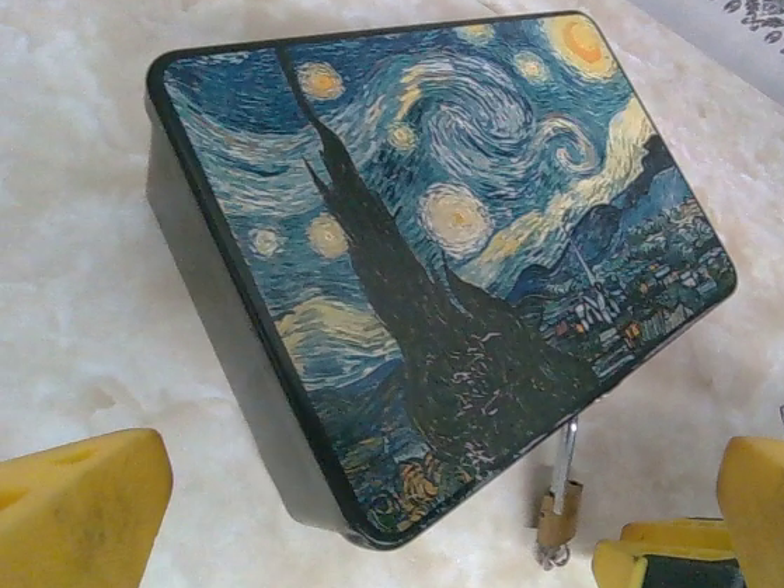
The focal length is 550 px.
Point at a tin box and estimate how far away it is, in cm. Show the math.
Pixel: (463, 230)
Opposite edges: (339, 35), (537, 443)
Size in the image = sqrt((537 - 339)^2 + (443 - 35)^2) = 454 px
Physical size: about 17.6 cm
Depth = focal length * physical size / size in the image = 550 * 17.6 / 454 = 21.3 cm
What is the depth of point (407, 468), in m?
0.176
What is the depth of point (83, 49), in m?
0.257
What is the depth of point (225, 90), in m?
0.190
